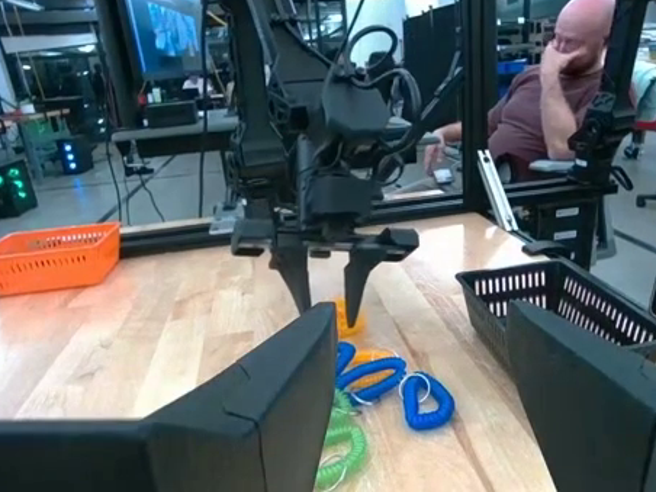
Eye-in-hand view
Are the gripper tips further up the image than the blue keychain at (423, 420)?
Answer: yes
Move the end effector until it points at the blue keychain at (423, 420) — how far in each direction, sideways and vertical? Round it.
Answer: 2 cm to the right and 18 cm down
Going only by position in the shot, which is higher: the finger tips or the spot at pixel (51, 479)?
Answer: the finger tips
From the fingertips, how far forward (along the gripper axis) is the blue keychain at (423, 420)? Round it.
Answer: 17 cm
